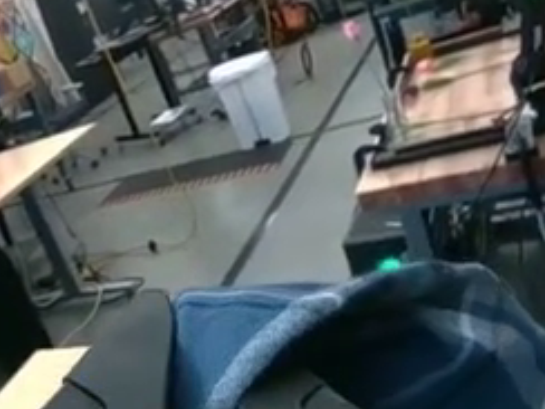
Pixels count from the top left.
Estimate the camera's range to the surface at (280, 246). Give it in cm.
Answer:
372.2 cm.
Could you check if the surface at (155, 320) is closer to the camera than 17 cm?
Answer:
Yes.
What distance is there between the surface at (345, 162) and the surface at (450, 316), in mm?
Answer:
4407 mm.
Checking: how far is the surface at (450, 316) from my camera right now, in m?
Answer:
0.101 m.
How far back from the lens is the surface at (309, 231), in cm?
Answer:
378.4 cm.
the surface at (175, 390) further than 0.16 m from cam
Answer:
No.
